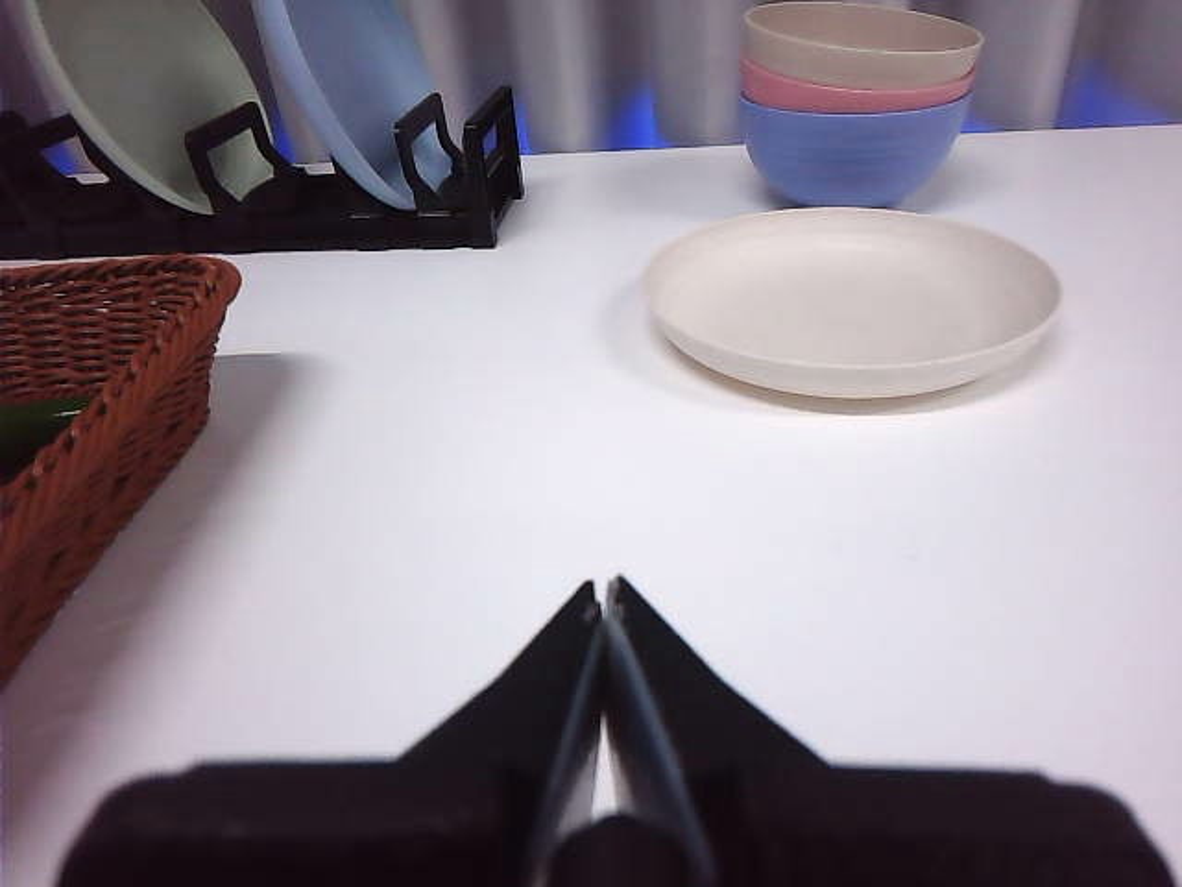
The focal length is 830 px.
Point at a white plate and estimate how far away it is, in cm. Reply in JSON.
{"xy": [822, 303], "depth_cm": 45.2}
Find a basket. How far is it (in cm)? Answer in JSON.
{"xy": [117, 333], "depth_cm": 38.8}
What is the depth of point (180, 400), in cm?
34.3
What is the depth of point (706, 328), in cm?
43.7
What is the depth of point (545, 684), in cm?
9.4
